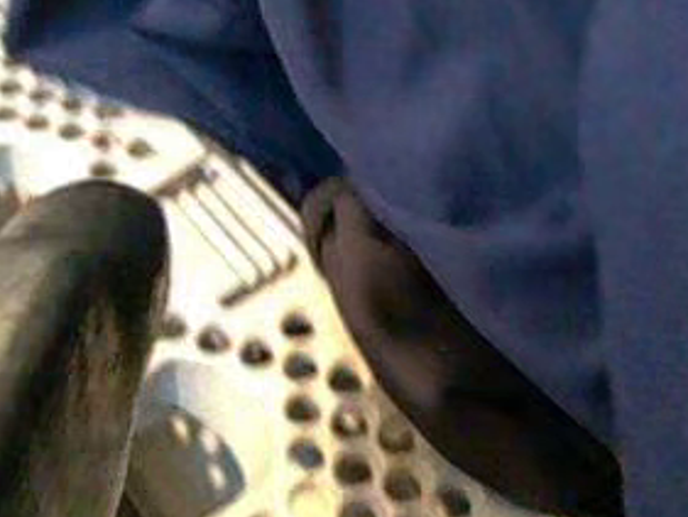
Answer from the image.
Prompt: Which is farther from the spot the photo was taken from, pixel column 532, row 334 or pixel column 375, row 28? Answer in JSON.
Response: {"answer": "pixel column 375, row 28"}

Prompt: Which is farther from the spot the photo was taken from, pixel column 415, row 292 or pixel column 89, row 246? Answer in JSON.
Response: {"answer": "pixel column 415, row 292"}

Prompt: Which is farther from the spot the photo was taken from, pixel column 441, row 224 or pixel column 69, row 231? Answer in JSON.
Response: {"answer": "pixel column 441, row 224"}

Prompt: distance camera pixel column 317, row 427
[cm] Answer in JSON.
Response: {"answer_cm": 14.2}

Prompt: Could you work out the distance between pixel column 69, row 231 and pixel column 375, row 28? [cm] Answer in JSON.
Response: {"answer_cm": 8.0}

